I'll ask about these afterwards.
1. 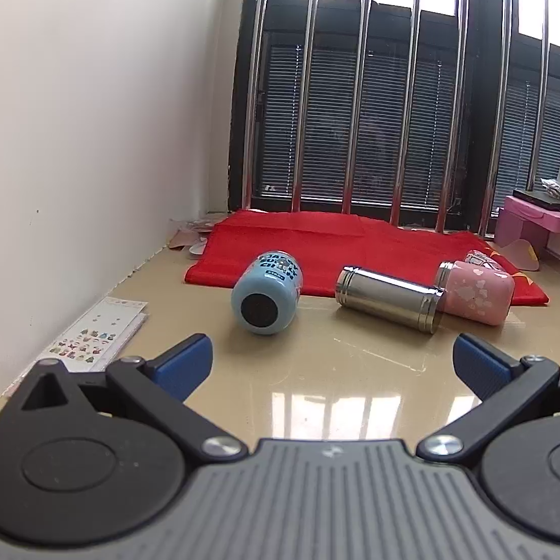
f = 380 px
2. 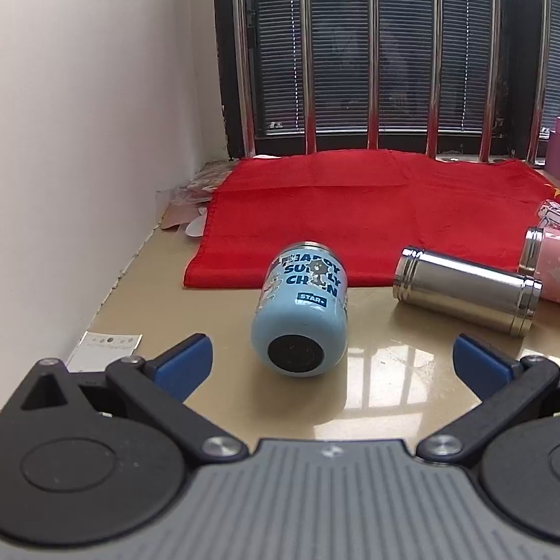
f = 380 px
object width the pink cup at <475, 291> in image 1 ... 8.0 cm.
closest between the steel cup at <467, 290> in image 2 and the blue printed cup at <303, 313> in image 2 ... The blue printed cup.
